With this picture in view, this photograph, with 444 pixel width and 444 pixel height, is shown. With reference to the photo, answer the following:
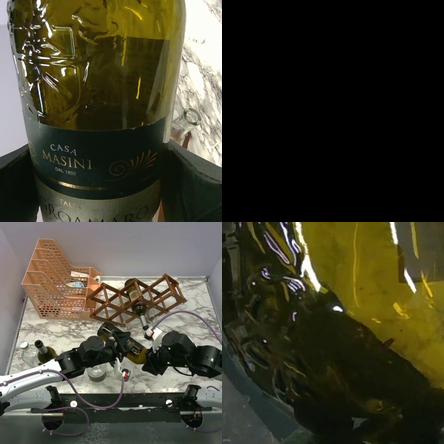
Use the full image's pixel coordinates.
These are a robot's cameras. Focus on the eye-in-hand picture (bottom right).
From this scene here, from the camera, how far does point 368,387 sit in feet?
0.32

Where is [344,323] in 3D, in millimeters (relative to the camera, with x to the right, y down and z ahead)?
(3, -2, 95)

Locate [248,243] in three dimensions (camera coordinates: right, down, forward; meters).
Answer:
(-0.018, -0.020, 0.100)

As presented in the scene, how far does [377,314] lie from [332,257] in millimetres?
15

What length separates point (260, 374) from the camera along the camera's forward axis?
0.11 meters

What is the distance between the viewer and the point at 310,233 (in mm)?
93

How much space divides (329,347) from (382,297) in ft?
0.06

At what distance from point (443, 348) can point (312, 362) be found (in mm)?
30

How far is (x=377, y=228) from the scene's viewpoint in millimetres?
88

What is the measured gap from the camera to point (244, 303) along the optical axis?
4.11 inches

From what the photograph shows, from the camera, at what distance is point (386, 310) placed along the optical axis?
0.09 metres

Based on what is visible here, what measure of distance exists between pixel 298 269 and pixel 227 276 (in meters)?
0.02

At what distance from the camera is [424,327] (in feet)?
0.30

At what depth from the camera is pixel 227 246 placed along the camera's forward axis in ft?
0.34
